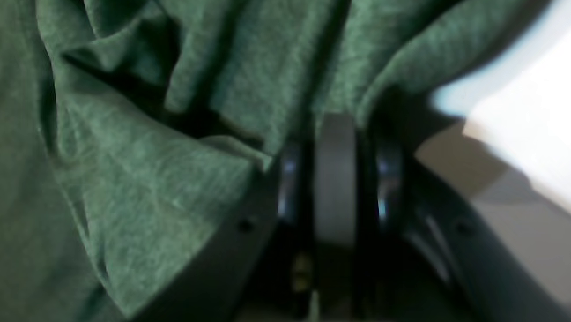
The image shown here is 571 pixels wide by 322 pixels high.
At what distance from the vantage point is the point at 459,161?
99 mm

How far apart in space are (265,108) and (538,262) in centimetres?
7.8

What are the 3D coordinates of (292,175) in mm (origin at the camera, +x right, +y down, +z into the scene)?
(2, 3, 95)

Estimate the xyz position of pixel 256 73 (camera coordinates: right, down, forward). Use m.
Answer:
(-0.007, -0.023, 0.133)

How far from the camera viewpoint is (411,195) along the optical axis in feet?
0.286

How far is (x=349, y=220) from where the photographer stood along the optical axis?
88 mm

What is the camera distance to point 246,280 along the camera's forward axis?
71 mm

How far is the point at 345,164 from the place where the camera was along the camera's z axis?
92 millimetres

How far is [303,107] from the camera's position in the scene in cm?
12.4

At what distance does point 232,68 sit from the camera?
0.453ft

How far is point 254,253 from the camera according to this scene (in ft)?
0.254

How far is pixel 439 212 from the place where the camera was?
8.2 centimetres

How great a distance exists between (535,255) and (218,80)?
0.095 metres

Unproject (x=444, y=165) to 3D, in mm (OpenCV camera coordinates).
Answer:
(35, 1, 101)
